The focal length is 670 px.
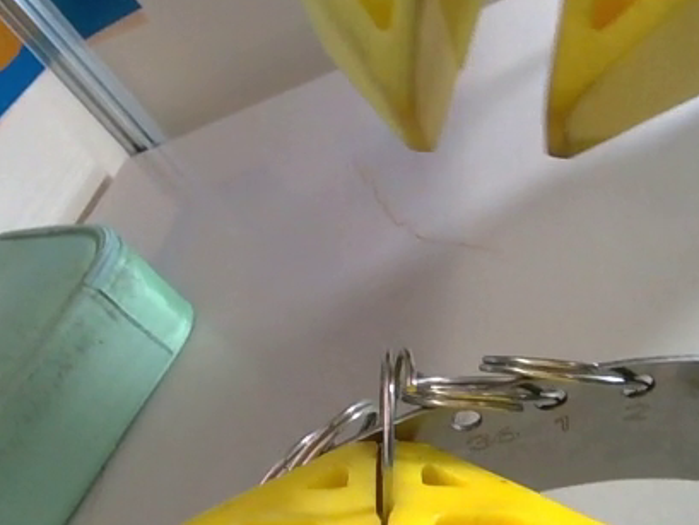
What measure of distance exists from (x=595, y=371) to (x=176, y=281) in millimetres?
481

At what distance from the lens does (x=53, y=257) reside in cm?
47.4

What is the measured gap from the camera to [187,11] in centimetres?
76.1

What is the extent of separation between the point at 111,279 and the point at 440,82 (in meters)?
0.385

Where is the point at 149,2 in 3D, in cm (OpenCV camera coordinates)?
(-22.8, -29.7, 76.1)

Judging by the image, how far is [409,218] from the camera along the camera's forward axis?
0.446 metres

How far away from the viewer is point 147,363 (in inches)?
17.99

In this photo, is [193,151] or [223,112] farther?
[223,112]

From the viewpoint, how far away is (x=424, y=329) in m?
0.370

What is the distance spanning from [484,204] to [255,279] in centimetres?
17.8

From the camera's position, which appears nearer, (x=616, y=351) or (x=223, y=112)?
(x=616, y=351)

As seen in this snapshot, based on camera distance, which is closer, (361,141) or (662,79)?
(662,79)

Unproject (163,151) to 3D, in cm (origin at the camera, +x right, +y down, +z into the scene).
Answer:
(-21.4, -12.9, 78.0)

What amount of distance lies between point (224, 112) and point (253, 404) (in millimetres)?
537

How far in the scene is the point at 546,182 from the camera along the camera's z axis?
398mm

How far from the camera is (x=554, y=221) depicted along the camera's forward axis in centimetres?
37.4

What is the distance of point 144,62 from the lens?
0.823 m
